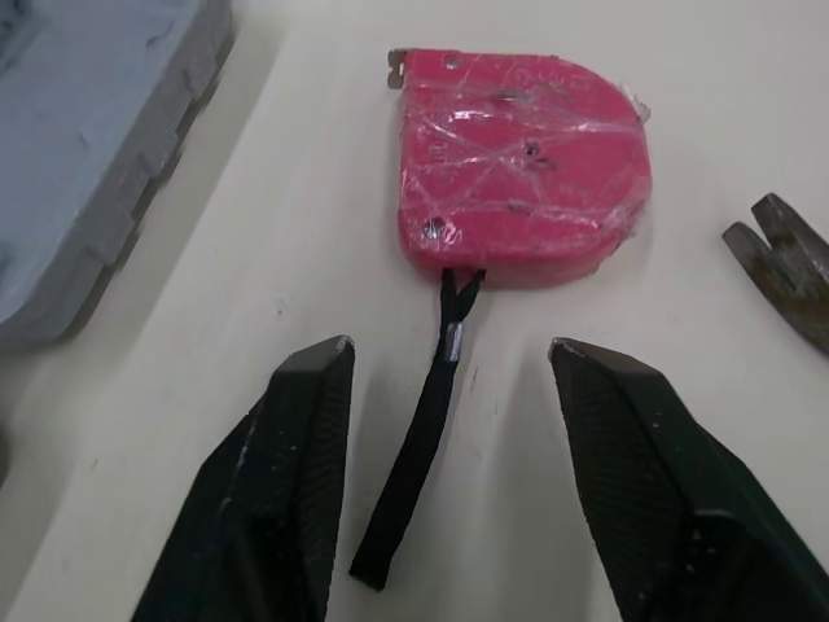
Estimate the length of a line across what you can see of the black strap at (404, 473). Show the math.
Actual size ~ 6.6 cm
Endpoints: (369, 586), (463, 288)
Size in pixels = sqrt((463 - 369)**2 + (586 - 288)**2) = 312 px
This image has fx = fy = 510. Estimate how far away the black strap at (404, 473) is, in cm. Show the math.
Distance from the camera = focal length * actual size / size in pixels = 510 * 6.6 / 312 = 10.8 cm
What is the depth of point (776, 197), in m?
0.112
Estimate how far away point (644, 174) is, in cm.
11.5
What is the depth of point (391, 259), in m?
0.127
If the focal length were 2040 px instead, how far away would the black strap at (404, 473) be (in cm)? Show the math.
Distance from the camera = focal length * actual size / size in pixels = 2040 * 6.6 / 312 = 43.2 cm
